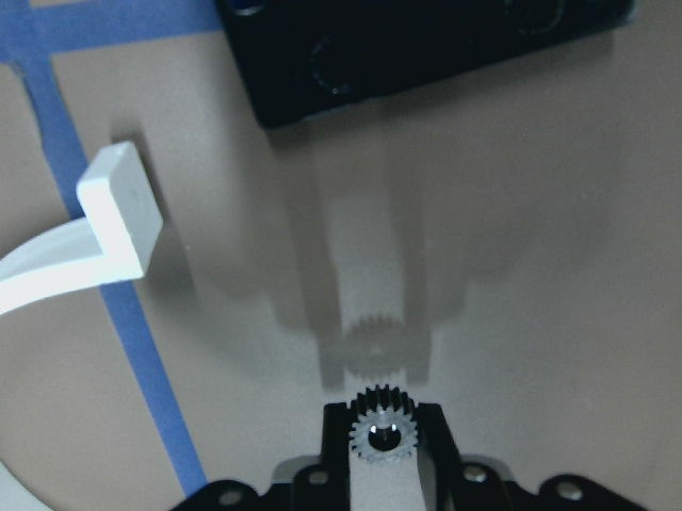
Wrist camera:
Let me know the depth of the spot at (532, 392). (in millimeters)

It's 188 millimeters away.

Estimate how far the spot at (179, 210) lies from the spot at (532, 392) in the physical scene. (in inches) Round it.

They're about 6 inches apart.

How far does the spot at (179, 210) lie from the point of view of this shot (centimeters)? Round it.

Roughly 14 centimeters.

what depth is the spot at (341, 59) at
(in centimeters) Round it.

Approximately 12 centimeters.

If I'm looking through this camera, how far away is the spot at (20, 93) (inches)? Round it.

The depth is 5 inches.

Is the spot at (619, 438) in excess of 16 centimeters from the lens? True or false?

True.

